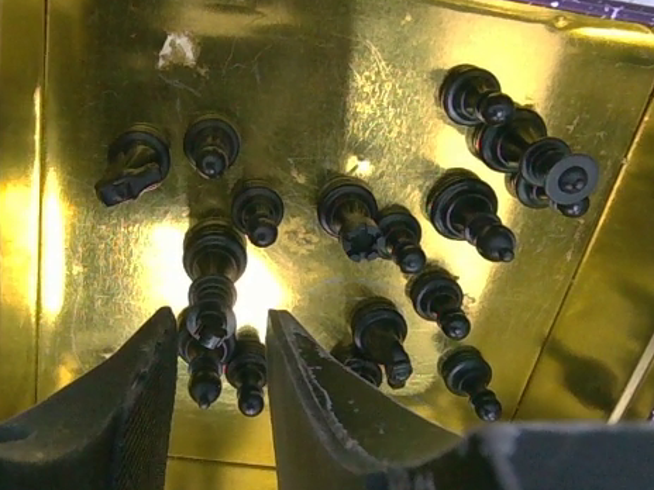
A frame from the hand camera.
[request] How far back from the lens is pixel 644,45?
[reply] Around 18.1 centimeters.
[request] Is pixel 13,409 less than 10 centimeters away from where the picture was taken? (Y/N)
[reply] N.
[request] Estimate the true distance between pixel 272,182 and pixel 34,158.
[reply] Around 6.9 centimeters.
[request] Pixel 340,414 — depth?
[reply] Around 8.2 centimeters.
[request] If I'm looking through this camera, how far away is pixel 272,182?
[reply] Around 18.1 centimeters.
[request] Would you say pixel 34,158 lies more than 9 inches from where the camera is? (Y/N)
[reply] N.
